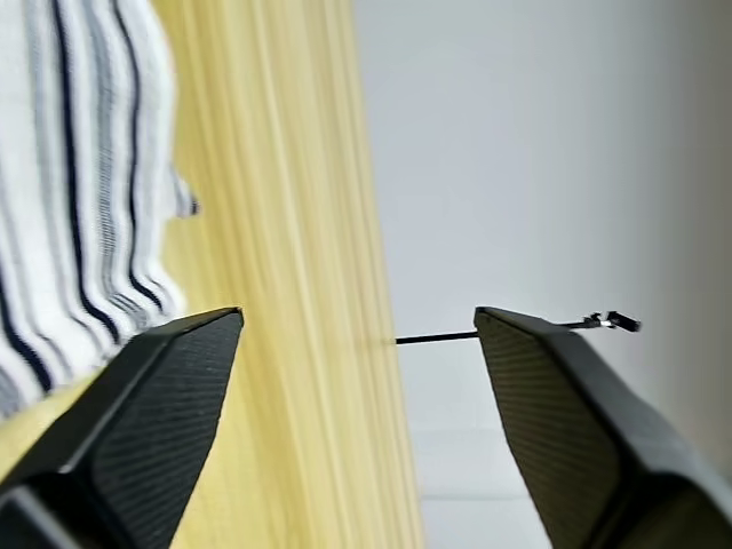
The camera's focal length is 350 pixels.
What depth would a depth sensor at the camera report for point (188, 156) (cm)?

18.7 cm.

What depth would a depth sensor at the camera report for point (261, 149) (cm)?

27.1 cm.

What depth would a depth sensor at the camera report for point (268, 431) (cm)?

23.7 cm.

What depth would a depth sensor at the camera report for point (177, 358) (cm)?

6.8 cm.

What depth would a depth sensor at the camera report for point (146, 302) (cm)?

15.1 cm.

